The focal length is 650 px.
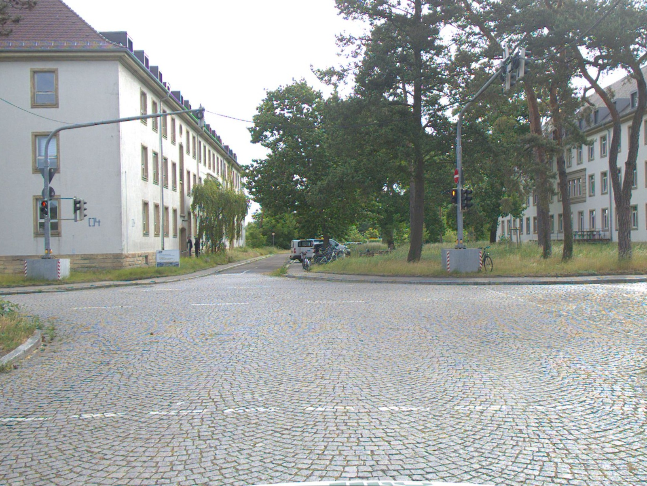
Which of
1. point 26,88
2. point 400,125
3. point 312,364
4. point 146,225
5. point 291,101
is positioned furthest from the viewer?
point 291,101

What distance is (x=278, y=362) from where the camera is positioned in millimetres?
8416

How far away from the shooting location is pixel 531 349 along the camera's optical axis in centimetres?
911

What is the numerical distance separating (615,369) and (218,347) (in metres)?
5.49

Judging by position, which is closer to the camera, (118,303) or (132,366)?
(132,366)

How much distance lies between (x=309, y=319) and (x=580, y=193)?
6382 centimetres

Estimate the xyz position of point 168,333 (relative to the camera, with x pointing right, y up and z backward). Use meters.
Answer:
(-2.76, -1.54, -11.80)

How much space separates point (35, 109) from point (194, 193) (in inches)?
789

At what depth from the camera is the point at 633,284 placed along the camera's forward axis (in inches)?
822

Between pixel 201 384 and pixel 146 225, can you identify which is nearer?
pixel 201 384

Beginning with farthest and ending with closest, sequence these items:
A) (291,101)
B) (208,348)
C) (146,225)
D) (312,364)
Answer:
(291,101), (146,225), (208,348), (312,364)

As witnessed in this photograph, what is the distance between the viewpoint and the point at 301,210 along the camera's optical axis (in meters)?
47.1

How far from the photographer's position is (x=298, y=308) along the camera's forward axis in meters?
15.4

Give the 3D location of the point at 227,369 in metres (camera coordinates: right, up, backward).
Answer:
(-1.18, -1.49, -8.14)

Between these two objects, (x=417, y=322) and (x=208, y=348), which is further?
(x=417, y=322)

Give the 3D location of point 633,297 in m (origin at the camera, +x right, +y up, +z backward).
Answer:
(7.94, -1.33, -16.47)

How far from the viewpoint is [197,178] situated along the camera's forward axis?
61908mm

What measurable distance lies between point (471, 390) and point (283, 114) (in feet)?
136

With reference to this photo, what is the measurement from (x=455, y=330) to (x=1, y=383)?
6957mm

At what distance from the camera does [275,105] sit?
4871 centimetres

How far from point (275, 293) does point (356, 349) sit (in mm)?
10685

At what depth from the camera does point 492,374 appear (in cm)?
752

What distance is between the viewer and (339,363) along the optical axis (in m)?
8.26
